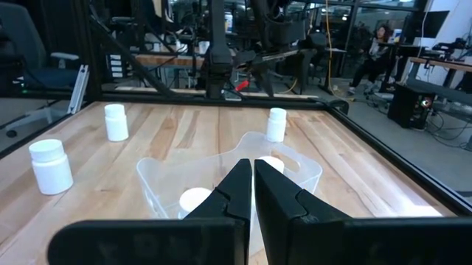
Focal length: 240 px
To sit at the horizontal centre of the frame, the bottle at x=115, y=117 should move right.
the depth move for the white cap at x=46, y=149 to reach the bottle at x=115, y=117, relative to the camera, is farther
